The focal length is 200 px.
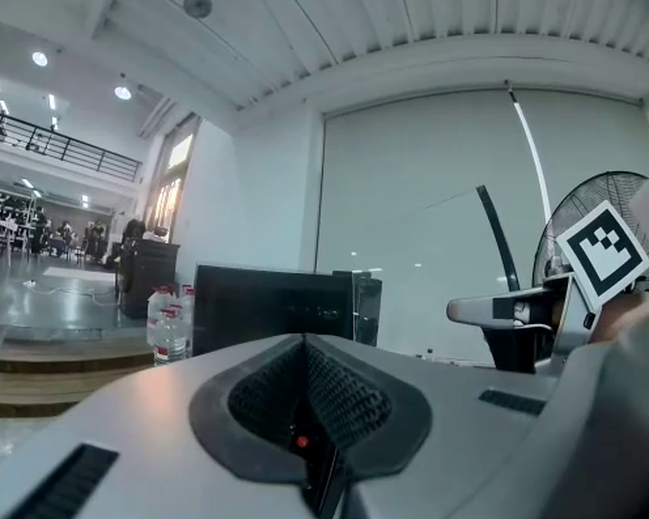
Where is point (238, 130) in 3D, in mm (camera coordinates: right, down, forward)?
(-1142, -1759, 2199)

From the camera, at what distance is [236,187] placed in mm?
2058

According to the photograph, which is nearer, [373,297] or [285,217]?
[373,297]

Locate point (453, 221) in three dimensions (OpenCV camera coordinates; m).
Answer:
(0.945, -0.258, 1.316)

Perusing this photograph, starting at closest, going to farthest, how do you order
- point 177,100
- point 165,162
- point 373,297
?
point 373,297
point 177,100
point 165,162

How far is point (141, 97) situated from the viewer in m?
2.942

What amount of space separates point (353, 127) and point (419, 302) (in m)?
1.696

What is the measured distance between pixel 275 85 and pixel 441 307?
2.752m

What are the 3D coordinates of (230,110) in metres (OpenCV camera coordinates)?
(-1.204, -1.965, 2.006)

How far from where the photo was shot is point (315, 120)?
5.811 ft

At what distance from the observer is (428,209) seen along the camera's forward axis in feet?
4.595

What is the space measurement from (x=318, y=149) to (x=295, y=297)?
179.6 centimetres

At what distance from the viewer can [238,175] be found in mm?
2067

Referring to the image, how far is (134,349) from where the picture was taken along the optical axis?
1147 millimetres

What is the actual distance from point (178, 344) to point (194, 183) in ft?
8.038

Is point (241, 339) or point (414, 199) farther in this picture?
point (414, 199)

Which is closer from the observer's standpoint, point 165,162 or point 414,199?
point 414,199

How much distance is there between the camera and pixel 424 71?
4.015 ft

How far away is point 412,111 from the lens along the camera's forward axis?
4.820ft

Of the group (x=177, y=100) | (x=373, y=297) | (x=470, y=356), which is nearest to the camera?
(x=373, y=297)

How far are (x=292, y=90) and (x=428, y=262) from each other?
2189mm

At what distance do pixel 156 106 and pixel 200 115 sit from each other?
4.139 metres

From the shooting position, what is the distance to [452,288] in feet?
4.261
